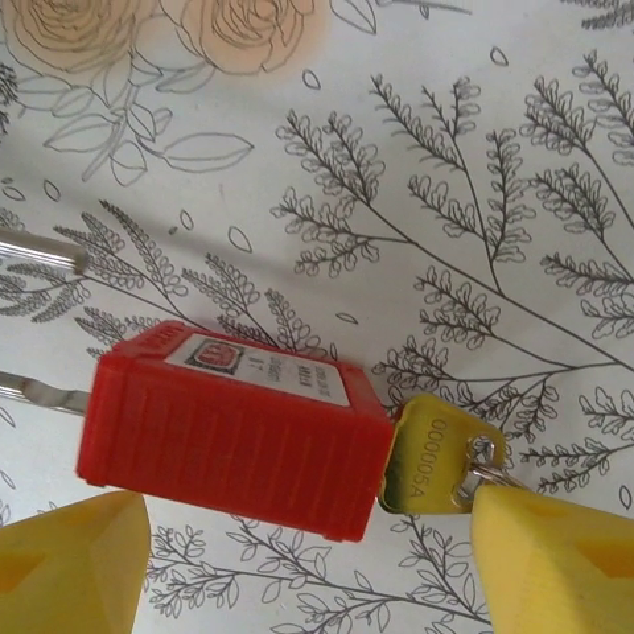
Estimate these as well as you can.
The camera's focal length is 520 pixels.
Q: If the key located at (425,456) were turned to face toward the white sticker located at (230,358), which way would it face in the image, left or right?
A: left
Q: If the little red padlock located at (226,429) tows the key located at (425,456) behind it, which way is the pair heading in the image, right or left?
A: left
